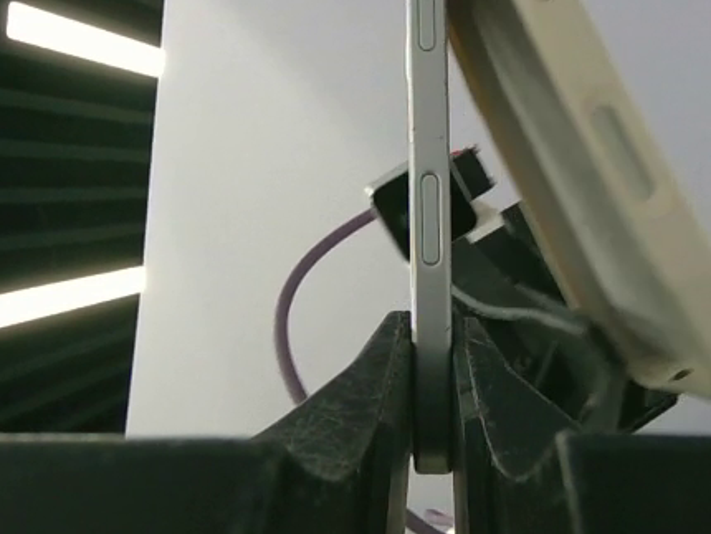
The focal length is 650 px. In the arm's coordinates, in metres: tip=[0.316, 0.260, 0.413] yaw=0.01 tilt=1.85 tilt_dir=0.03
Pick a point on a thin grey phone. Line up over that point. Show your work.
Thin grey phone: pixel (429, 100)
Going straight down, the gripper lands at: (667, 386)
Gap right in the image ≈ 0.020 m, ignoring height (the point only appears left of the landing spot because of the viewpoint)
Gap up in the image ≈ -0.048 m, ignoring height (the point only appears above the landing spot because of the viewpoint)
Image right, in the arm's axes = (cos(yaw), sin(yaw)) = (cos(0.01), sin(0.01)) = (1.000, 0.010)
Image up, in the arm's axes = (-sin(yaw), cos(yaw)) = (-0.010, 1.000)
Move = gap right × image right + gap up × image up = 0.020 × (1.000, 0.010) + (-0.048) × (-0.010, 1.000) = (0.020, -0.048) m
New position = tip + move = (0.316, 0.260) + (0.020, -0.048) = (0.336, 0.212) m
Length of the move = √(0.020² + (-0.048)²) = 0.052 m
Already lined up (within 0.02 m)? 0.052 ≥ 0.02, so no
